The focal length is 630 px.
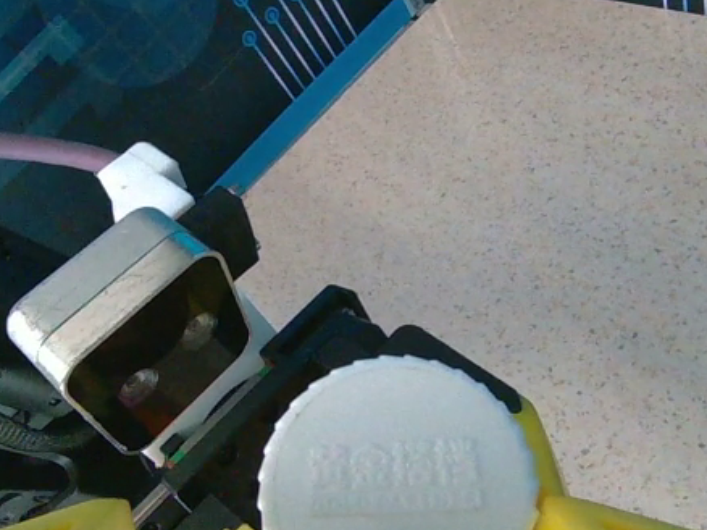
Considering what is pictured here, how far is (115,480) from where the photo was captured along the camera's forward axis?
0.834 feet

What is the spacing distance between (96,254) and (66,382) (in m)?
0.028

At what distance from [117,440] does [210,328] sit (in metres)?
0.034

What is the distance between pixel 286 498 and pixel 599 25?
2.004 ft

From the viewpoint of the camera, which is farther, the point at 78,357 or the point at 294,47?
the point at 294,47

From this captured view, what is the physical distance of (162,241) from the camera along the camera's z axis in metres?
0.135

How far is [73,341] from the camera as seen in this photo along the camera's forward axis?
0.123 meters

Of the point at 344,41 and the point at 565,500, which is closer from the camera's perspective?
the point at 565,500

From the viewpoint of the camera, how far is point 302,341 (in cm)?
19.1

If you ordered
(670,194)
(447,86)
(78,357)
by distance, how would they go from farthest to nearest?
(447,86)
(670,194)
(78,357)

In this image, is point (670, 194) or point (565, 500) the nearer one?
point (565, 500)

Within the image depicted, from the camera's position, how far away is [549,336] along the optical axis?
0.445 meters

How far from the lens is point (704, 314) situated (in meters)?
0.405

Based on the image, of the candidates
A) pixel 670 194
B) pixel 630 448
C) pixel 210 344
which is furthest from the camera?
pixel 670 194

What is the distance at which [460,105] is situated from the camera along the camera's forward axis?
0.623 m

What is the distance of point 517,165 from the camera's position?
1.794ft

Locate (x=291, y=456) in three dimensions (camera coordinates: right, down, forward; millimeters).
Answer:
(-10, 29, 95)

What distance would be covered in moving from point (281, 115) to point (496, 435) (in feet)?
2.385

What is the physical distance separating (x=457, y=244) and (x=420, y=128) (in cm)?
15.8

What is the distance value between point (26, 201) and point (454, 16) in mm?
500

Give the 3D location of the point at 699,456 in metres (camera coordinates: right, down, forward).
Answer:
(0.196, 0.109, 0.361)

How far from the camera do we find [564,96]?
567mm

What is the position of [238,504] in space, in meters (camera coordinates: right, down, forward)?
(-0.029, 0.060, 0.155)
